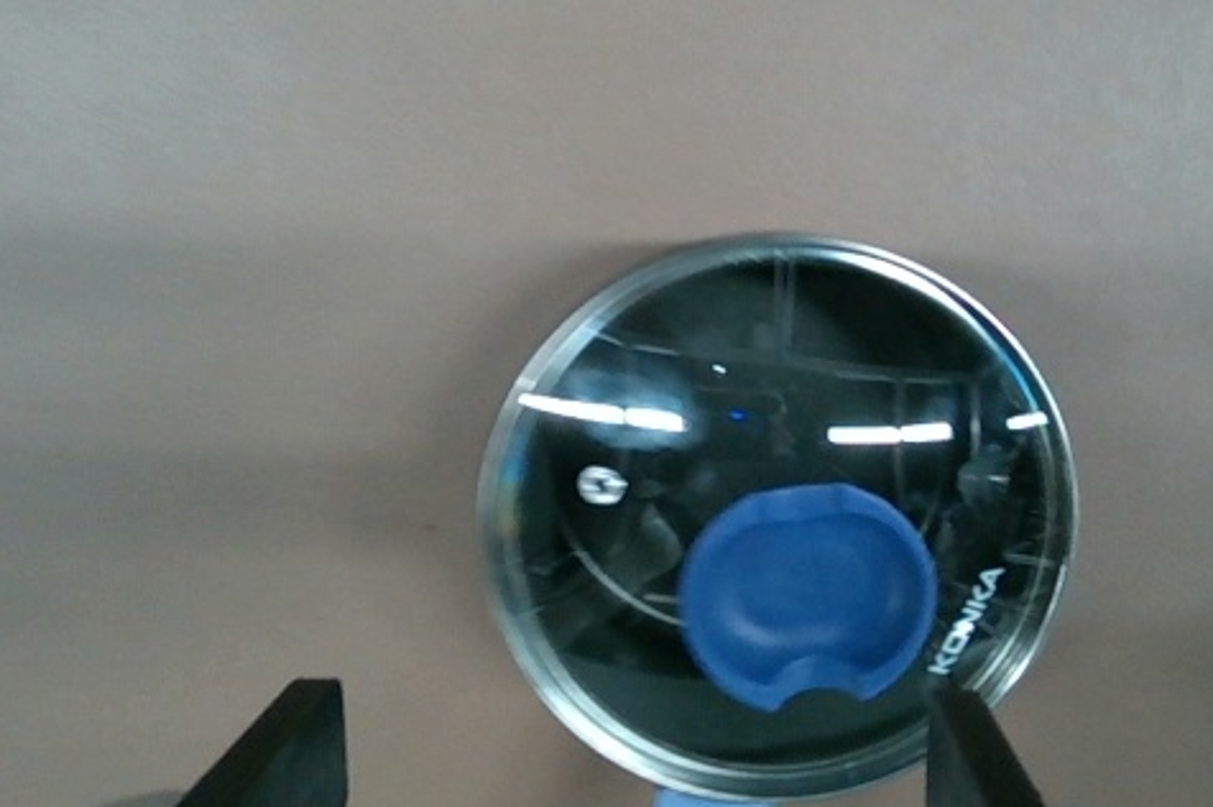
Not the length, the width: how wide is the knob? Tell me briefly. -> Somewhere near 62mm.
